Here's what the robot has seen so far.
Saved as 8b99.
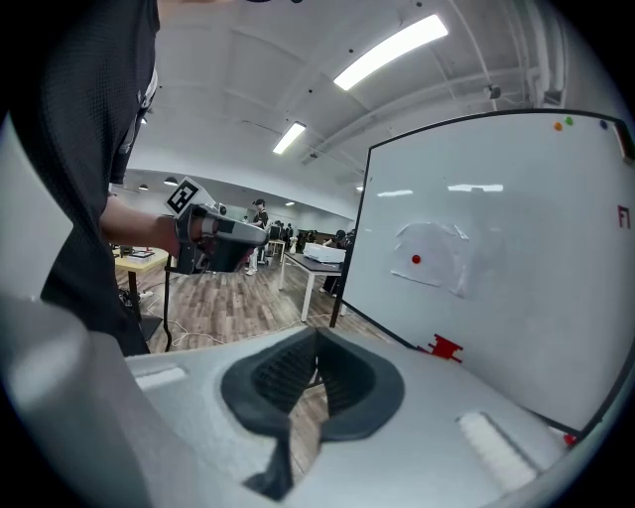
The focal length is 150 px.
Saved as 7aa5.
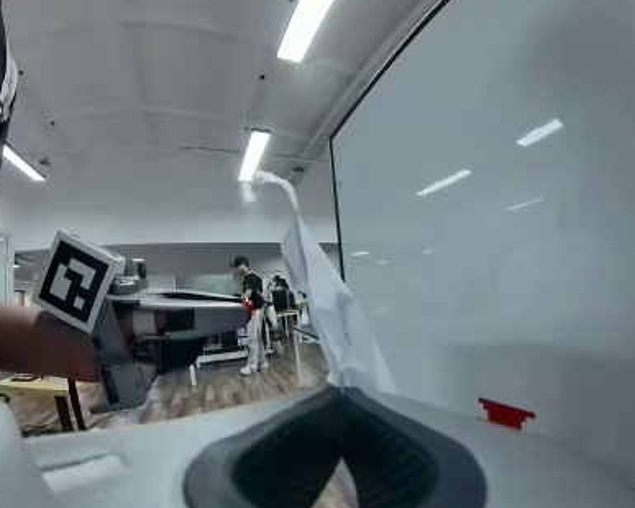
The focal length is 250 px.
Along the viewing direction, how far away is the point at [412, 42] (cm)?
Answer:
About 34 cm from the camera.
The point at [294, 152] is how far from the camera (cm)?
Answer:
Somewhere near 446 cm.
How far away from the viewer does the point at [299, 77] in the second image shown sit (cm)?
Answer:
Depth: 284 cm.
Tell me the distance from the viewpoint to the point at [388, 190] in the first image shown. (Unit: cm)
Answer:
It's roughly 66 cm from the lens.
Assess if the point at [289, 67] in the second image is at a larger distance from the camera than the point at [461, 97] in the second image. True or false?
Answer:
True
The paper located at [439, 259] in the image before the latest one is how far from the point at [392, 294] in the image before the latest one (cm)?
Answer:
It's about 24 cm.
